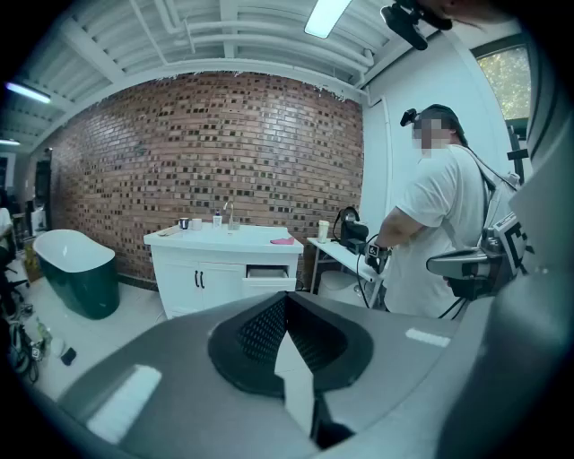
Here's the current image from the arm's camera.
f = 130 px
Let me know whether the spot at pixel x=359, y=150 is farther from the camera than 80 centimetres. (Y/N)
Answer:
Y
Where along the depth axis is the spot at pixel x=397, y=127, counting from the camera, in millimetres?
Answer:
930 millimetres
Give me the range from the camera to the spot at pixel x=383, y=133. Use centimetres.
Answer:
110.3 centimetres
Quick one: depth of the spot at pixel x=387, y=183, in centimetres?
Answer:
114.0 centimetres
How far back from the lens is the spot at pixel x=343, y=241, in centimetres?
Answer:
113.2 centimetres
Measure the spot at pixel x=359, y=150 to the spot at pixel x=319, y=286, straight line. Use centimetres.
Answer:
162.7 centimetres
